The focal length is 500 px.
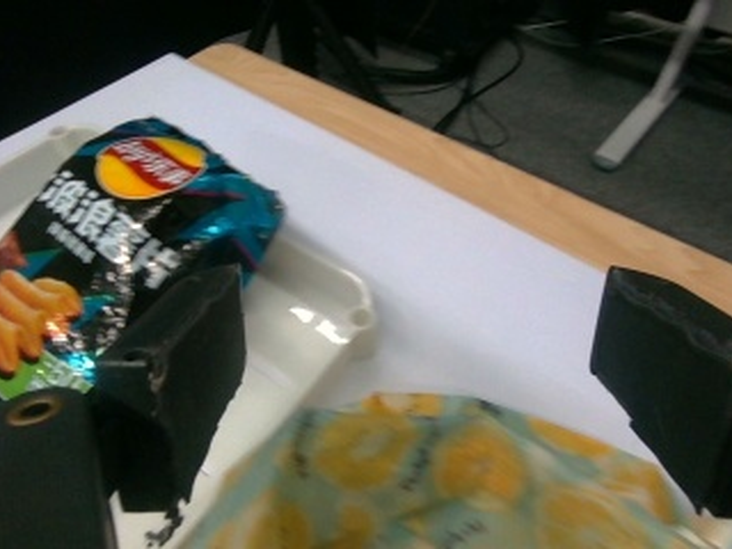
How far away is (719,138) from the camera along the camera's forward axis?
4.535 feet

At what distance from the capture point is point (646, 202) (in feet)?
4.092

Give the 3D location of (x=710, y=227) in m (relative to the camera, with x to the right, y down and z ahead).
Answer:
(0.835, -0.114, 1.191)

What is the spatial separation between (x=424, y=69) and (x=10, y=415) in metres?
1.669

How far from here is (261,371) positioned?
0.310 m

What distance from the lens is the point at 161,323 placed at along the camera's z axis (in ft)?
0.238

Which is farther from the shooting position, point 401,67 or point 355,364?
point 401,67

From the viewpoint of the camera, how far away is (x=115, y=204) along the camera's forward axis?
26.5cm

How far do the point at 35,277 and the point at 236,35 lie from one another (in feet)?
4.493

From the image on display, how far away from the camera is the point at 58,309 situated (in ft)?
0.840

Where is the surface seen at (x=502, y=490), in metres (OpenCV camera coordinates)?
(0.064, 0.102, 0.234)

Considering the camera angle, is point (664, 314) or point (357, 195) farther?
point (357, 195)

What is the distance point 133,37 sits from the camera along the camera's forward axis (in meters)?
1.184

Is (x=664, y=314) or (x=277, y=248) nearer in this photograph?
(x=664, y=314)

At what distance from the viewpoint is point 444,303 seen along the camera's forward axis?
0.342 m

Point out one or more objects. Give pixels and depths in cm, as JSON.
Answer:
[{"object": "cloth bag", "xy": [435, 481], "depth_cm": 23.4}]

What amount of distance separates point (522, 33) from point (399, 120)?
1527 mm

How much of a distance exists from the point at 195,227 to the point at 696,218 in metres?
1.313
